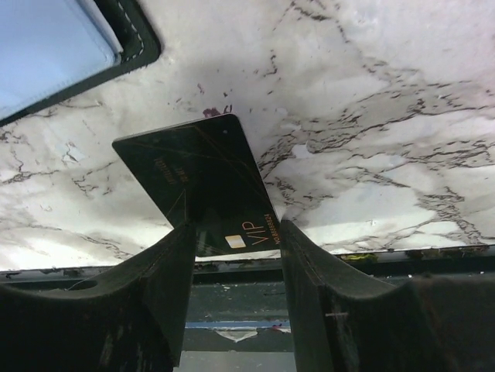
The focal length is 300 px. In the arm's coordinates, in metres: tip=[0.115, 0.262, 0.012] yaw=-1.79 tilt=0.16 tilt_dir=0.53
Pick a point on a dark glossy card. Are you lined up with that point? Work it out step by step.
Dark glossy card: at (196, 168)
Spot straight below the gripper: (238, 224)
Offset right in the picture ≈ -0.015 m
Offset up in the picture ≈ 0.036 m
Picture right, in the arm's axes = (cos(yaw), sin(yaw)) = (cos(-1.79), sin(-1.79)) = (-0.217, -0.976)
Picture up, in the arm's axes = (-sin(yaw), cos(yaw)) = (0.976, -0.217)
Move = offset right × picture right + offset up × picture up = -0.015 × (-0.217, -0.976) + 0.036 × (0.976, -0.217) = (0.038, 0.007) m
Target = tip + move = (0.115, 0.262) + (0.038, 0.007) = (0.153, 0.269) m
Length of the move = √(0.038² + 0.007²) = 0.039 m
Lined up (within 0.02 m)? 0.039 ≥ 0.02, so no
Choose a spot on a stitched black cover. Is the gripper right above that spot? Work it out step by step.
Stitched black cover: at (124, 15)
Spot straight below the gripper: (238, 224)
Offset right in the picture ≈ -0.025 m
Offset up in the picture ≈ 0.095 m
Picture right, in the arm's axes = (cos(yaw), sin(yaw)) = (cos(-1.79), sin(-1.79)) = (-0.217, -0.976)
Picture up, in the arm's axes = (-sin(yaw), cos(yaw)) = (0.976, -0.217)
Move = offset right × picture right + offset up × picture up = -0.025 × (-0.217, -0.976) + 0.095 × (0.976, -0.217) = (0.098, 0.004) m
Target = tip + move = (0.115, 0.262) + (0.098, 0.004) = (0.213, 0.266) m
Length of the move = √(0.098² + 0.004²) = 0.098 m
Lined up (within 0.02 m)? 0.098 ≥ 0.02, so no
